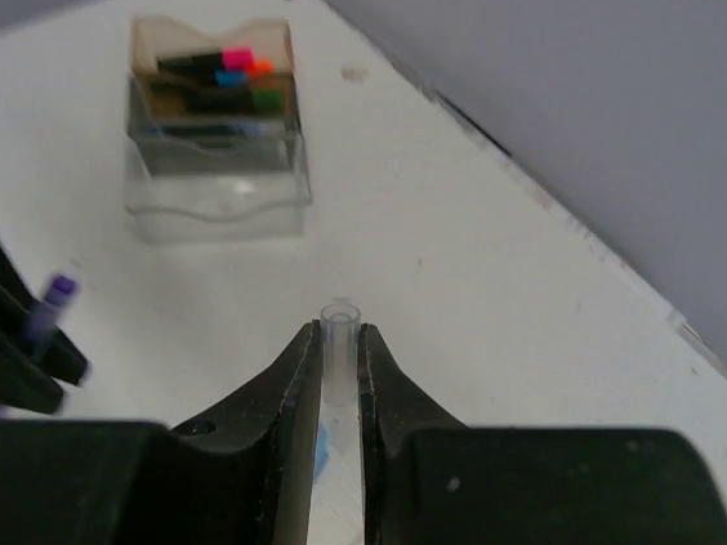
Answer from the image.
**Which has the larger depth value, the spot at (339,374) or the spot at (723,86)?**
the spot at (723,86)

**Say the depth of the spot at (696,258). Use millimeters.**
about 507mm

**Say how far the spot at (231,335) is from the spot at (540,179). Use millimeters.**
about 401mm

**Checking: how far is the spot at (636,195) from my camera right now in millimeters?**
about 520mm

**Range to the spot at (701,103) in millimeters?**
about 423mm

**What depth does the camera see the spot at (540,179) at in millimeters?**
about 605mm

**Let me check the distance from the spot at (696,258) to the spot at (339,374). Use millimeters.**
about 500mm

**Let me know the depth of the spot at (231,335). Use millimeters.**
about 456mm

